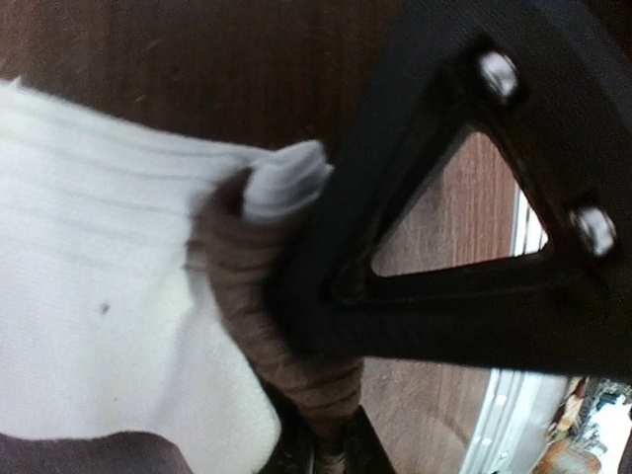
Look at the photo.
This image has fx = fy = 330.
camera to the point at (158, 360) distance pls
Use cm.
7.0 cm
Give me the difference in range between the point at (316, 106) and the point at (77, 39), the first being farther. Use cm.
3.6 cm
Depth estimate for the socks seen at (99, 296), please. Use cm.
6.0 cm
